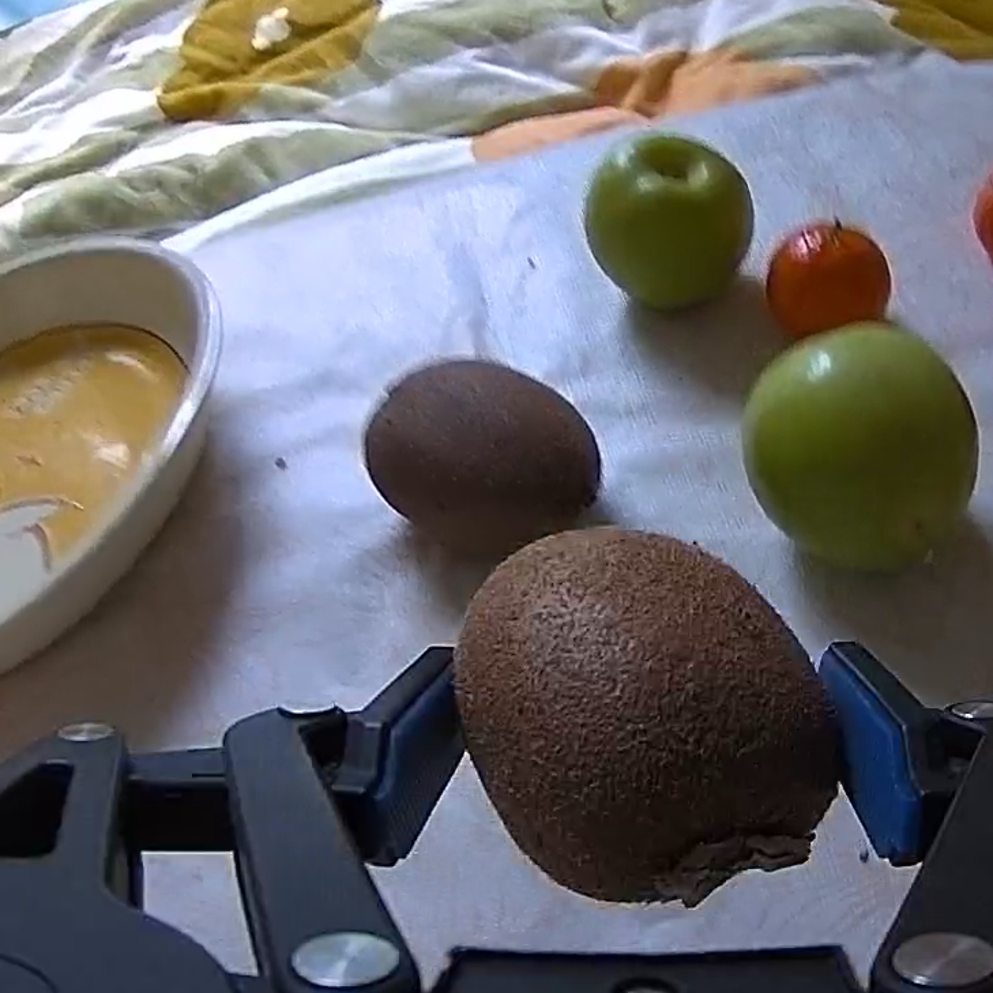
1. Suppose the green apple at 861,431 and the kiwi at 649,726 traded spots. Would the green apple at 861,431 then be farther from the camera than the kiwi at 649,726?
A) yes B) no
B
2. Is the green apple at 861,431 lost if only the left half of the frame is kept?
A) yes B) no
A
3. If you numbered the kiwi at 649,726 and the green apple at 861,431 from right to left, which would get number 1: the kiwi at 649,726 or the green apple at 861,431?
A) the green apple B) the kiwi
A
